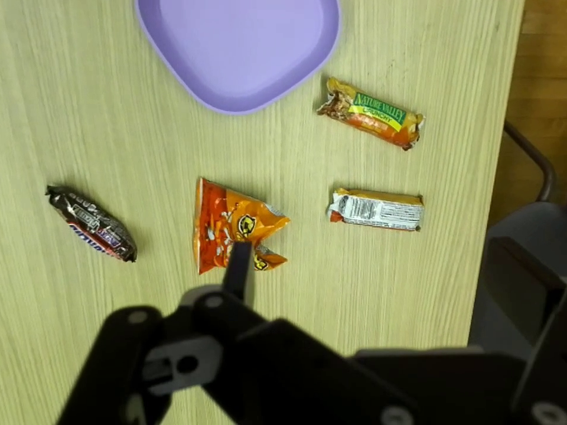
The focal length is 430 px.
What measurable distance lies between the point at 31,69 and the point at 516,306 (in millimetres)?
497

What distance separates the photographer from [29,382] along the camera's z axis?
1.973 ft

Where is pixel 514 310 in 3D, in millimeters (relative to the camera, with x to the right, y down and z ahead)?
(76, 32, 141)

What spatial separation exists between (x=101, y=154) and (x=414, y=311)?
470 mm

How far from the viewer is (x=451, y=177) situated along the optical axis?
21.75 inches

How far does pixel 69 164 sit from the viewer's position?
495 millimetres

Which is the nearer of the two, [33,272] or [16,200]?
[16,200]

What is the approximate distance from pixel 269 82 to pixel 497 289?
0.38 metres

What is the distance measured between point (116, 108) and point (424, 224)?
1.336ft

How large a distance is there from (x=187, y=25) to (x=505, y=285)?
0.42 m

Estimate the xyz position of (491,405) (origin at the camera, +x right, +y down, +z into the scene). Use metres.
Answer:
(0.038, 0.035, 0.079)

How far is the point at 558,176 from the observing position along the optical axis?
1.42m

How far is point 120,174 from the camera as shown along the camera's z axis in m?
0.51

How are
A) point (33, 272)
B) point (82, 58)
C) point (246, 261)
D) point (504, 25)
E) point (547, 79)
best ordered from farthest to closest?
point (547, 79)
point (33, 272)
point (504, 25)
point (82, 58)
point (246, 261)

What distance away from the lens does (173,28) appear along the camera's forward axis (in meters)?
0.45

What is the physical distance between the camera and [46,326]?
0.57 m

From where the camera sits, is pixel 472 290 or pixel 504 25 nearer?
pixel 504 25

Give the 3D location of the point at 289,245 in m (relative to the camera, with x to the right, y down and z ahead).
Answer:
(0.008, 0.043, 0.564)

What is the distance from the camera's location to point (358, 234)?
1.866 feet

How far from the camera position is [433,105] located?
51.4 cm

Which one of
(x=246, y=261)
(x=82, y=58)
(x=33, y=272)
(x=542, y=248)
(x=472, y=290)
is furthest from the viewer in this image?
(x=542, y=248)

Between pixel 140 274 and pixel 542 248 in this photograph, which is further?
pixel 542 248

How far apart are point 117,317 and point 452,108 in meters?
0.50
